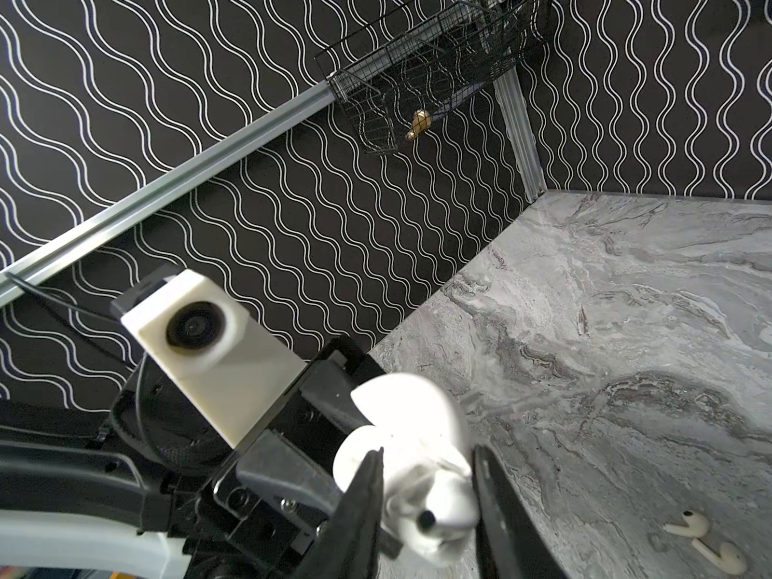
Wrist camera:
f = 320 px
<question>Give me the side offset to the white earbud at (696,525), measured from the fingertips.
a) 218 millimeters right
b) 218 millimeters left</question>
<answer>a) 218 millimeters right</answer>
<question>Please tell me how far I should go up or down in the gripper's own frame to center on the white earbud at (696,525).
a) 192 millimeters up
b) 192 millimeters down</question>
<answer>b) 192 millimeters down</answer>
<question>How far must I push the gripper forward so the fingertips line up with the white earbud at (696,525)?
a) 42 millimeters
b) 84 millimeters
c) 11 millimeters
d) 21 millimeters</question>
<answer>b) 84 millimeters</answer>
